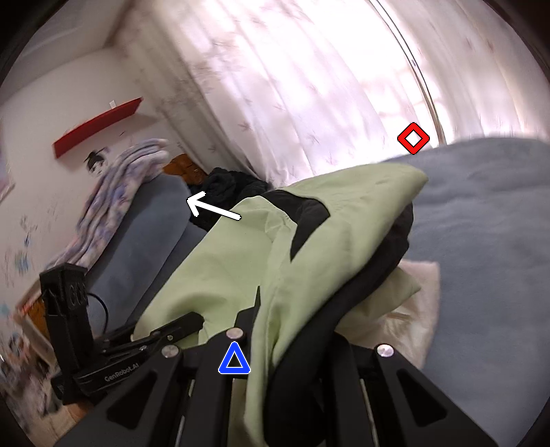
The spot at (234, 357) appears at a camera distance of 72 millimetres.
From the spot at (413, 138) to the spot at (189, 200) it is 952 millimetres.
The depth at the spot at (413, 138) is 683 millimetres.
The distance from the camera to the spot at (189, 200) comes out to 730 millimetres.
